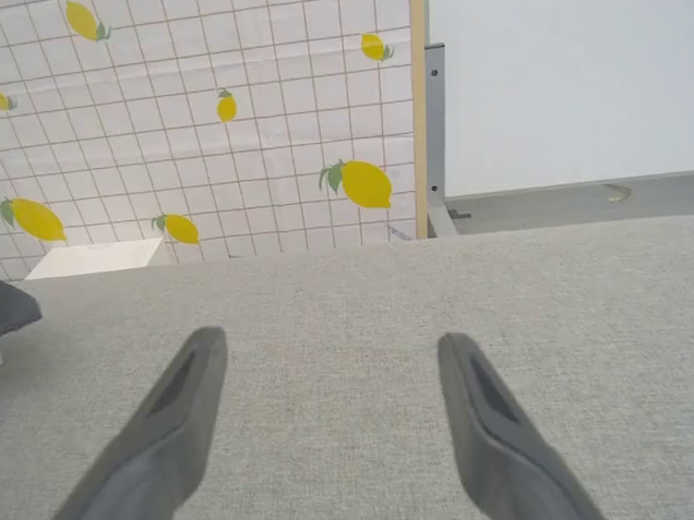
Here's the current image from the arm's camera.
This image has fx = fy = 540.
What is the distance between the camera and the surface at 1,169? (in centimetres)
roughly 88.3 centimetres
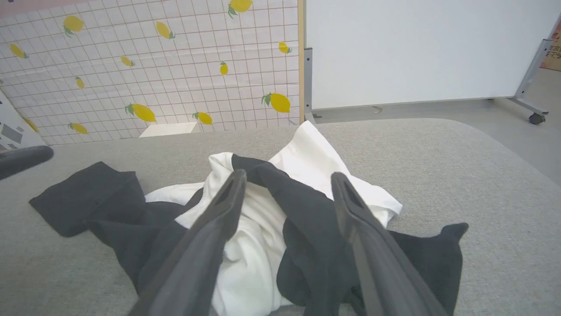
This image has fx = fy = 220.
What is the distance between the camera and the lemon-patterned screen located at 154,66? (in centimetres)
roughly 80.9 centimetres
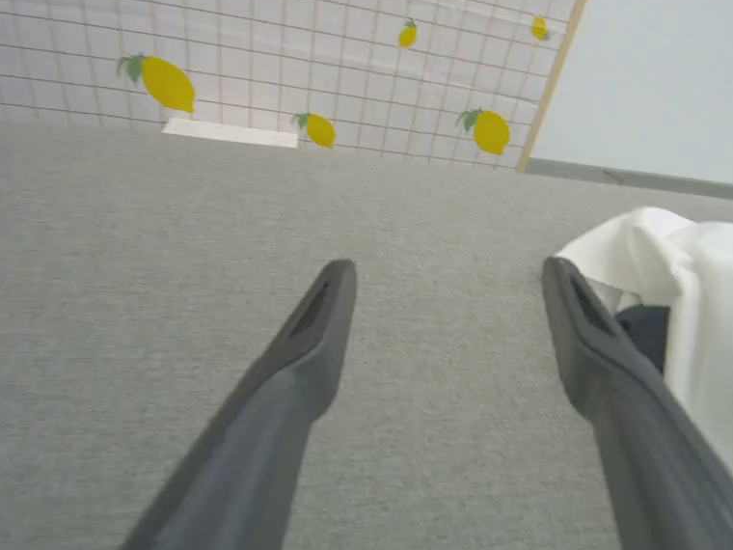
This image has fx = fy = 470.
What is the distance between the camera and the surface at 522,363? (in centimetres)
roughly 23.5 centimetres
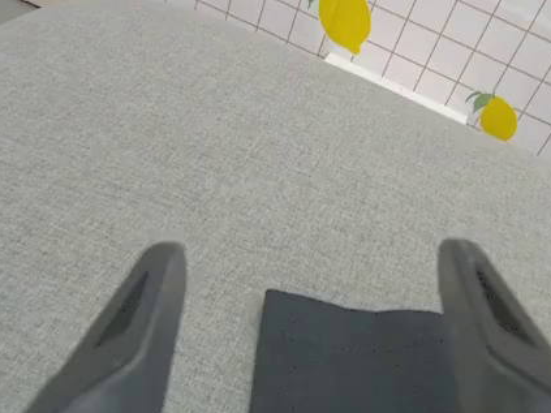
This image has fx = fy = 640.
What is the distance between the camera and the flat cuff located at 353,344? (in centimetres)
roughly 22.5 centimetres
